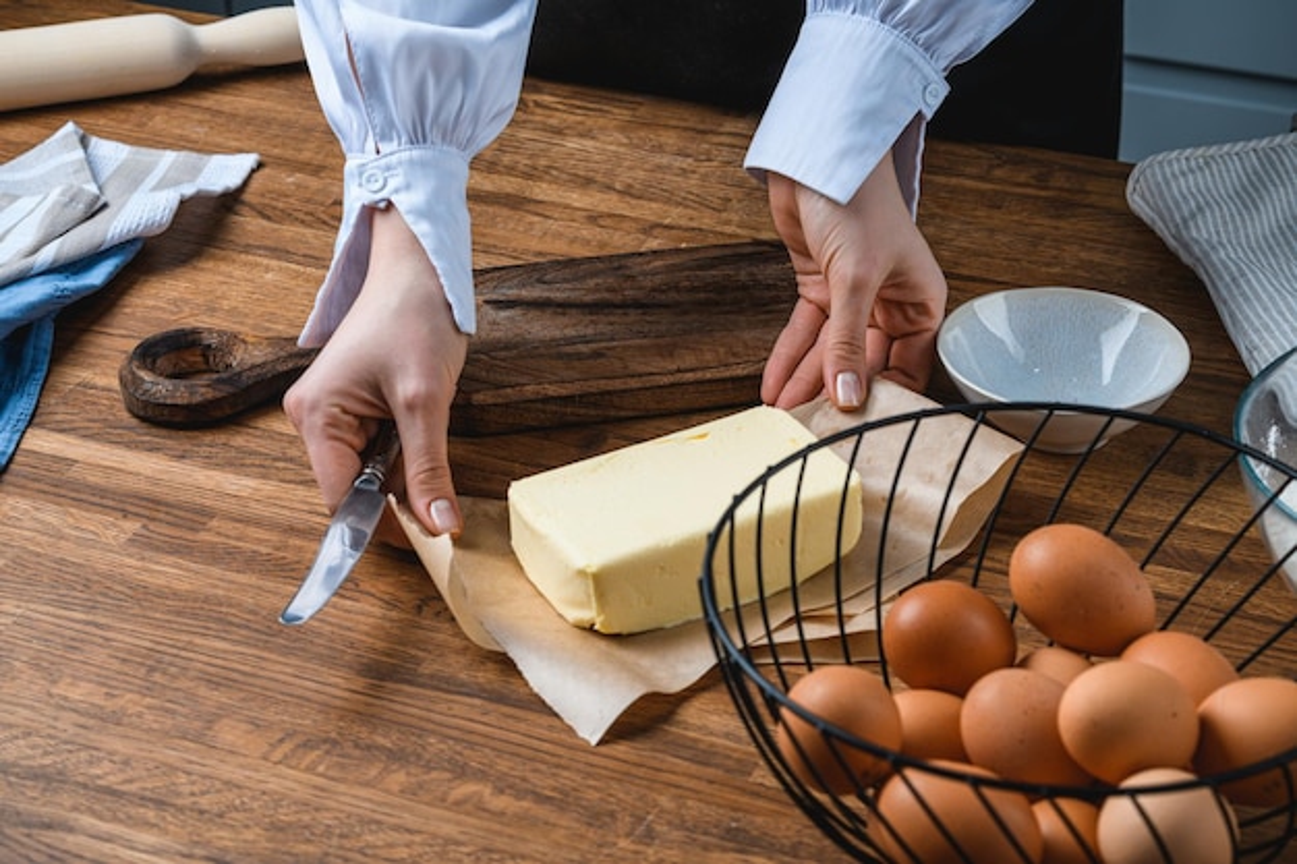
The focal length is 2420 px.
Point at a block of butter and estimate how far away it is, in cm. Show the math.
Location: (670, 514)
Edges: (521, 556), (856, 481)
Size in pixels = sqrt((856 - 521)^2 + (556 - 481)^2) = 343 px
Actual size: about 14.9 cm
Distance from the camera = focal length * actual size / size in pixels = 2420 * 14.9 / 343 = 105.1 cm
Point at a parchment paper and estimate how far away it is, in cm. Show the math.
Location: (684, 649)
Edges: (479, 643), (1001, 475)
Size in pixels = sqrt((1001 - 479)^2 + (643 - 475)^2) = 548 px
Actual size: about 23.8 cm
Distance from the camera = focal length * actual size / size in pixels = 2420 * 23.8 / 548 = 105.1 cm
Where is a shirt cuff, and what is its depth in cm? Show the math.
Location: (848, 106)
Edges: (759, 179), (914, 44)
Size in pixels = sqrt((914 - 759)^2 + (179 - 44)^2) = 206 px
Actual size: about 10.2 cm
Distance from the camera = focal length * actual size / size in pixels = 2420 * 10.2 / 206 = 119.8 cm
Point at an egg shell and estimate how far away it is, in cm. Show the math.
Location: (1080, 589)
Edges: (1016, 545), (1144, 632)
Size in pixels = sqrt((1144 - 1016)^2 + (632 - 545)^2) = 155 px
Actual size: about 5.7 cm
Distance from the camera = focal length * actual size / size in pixels = 2420 * 5.7 / 155 = 89.0 cm
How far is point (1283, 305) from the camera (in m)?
1.212
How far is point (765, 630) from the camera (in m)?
1.023
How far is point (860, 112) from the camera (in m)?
1.191
